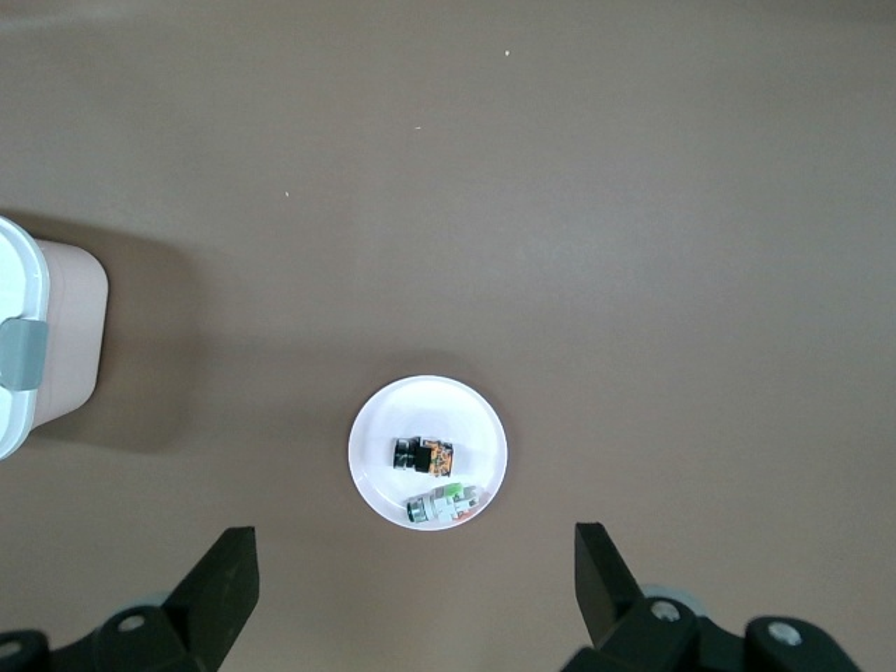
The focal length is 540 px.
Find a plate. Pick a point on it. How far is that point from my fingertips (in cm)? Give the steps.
Where the fingertips would meet: at (415, 535), depth: about 16.4 cm
Plate: at (430, 406), depth: about 63.7 cm
Ahead = object depth - fingertip depth = 63.7 - 16.4 = 47.3 cm
Right of the fingertips: about -1.3 cm
Down from the fingertips: about 2.1 cm
Total distance = sqrt(ahead^2 + right^2 + down^2) = sqrt(47.3^2 + (-1.3)^2 + 2.1^2) = 47.4 cm
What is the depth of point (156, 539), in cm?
66.0
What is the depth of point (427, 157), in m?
0.61
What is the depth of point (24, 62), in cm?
61.3
